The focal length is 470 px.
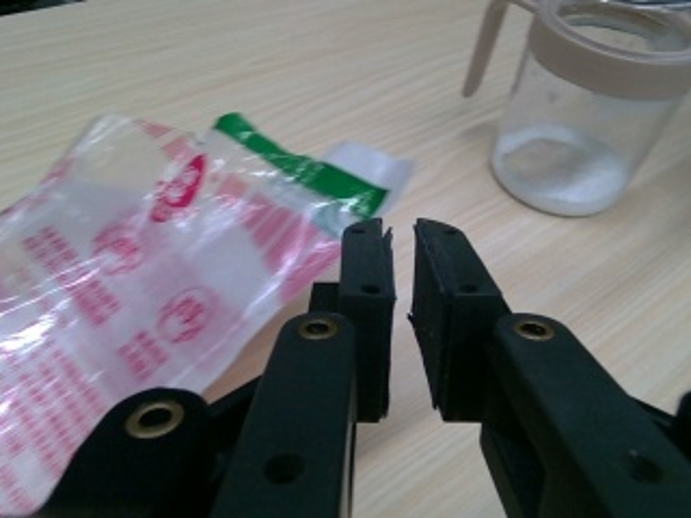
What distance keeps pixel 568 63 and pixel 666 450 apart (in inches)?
7.80

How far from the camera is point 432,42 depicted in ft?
1.23

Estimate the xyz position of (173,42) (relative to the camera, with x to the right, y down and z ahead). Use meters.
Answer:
(-0.132, -0.167, 0.364)

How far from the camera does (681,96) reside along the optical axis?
205 mm

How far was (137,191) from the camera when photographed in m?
0.18

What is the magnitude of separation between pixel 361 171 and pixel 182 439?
115 millimetres

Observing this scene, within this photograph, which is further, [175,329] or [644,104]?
[644,104]

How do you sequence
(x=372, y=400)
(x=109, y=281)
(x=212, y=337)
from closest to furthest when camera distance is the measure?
(x=372, y=400) → (x=212, y=337) → (x=109, y=281)

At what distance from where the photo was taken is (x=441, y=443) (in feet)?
0.57

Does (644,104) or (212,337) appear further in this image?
(644,104)

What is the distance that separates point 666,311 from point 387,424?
0.14 m

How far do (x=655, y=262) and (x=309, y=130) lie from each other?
8.21 inches

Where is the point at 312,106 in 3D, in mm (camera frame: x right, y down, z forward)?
(-22, -101, 311)

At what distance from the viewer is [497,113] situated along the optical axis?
313mm

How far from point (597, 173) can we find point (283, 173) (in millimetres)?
163

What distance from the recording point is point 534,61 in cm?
21.9

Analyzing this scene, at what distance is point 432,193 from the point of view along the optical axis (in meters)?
0.26

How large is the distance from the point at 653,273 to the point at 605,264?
0.02 metres

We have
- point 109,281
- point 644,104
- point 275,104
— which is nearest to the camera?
point 109,281

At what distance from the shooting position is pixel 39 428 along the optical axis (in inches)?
5.32

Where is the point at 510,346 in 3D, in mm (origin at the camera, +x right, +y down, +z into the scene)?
(25, 13, 70)

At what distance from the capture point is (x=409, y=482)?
0.16 m

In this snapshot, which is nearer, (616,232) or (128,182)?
(128,182)
